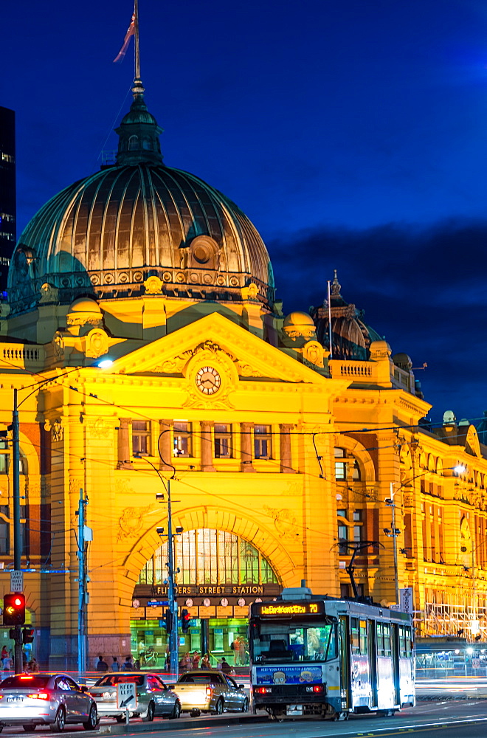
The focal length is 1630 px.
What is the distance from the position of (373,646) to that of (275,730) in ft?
35.4

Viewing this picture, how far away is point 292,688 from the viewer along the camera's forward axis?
4884 centimetres

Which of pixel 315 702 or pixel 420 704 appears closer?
pixel 315 702

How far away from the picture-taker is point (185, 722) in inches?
1922

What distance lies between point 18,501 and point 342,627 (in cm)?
1296

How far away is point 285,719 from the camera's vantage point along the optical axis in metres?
50.3

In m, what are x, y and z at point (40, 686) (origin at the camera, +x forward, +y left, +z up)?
(45.47, 5.67, -8.86)

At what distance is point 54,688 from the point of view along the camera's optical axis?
4572 cm

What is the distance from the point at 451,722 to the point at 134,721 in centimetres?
1254

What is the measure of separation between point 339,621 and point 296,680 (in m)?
2.40

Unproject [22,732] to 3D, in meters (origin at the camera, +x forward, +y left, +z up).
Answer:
(46.22, 6.27, -10.31)

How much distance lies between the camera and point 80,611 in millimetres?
78875

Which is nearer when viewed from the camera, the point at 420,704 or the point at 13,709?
the point at 13,709

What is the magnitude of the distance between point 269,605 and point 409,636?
1038 cm

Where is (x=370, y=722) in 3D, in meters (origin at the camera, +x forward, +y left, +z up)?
(47.75, -3.73, -10.34)

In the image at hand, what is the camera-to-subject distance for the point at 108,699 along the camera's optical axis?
5284 cm

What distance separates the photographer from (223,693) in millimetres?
57594

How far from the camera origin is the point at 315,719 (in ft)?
164

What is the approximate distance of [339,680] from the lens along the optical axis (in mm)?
49094

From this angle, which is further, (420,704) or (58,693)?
(420,704)

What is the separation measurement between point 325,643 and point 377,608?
19.1 feet
